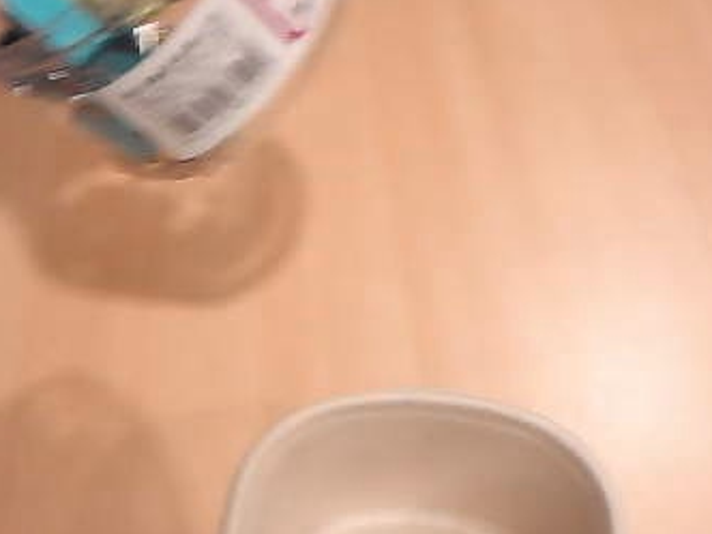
Prompt: What's the range from the camera to the spot at (67, 404)?
Response: approx. 14.6 in

Prompt: What is the Euclidean distance between the spot at (78, 84) and the spot at (429, 226)?
Response: approx. 8.3 in

Prompt: depth of the spot at (429, 226)
Response: approx. 17.0 in

Prompt: Is the spot at (97, 419) at less than 27 in from the camera?
Response: yep

Prompt: How far away does the spot at (517, 46) sit from the point where this was shot?
Response: approx. 20.4 in

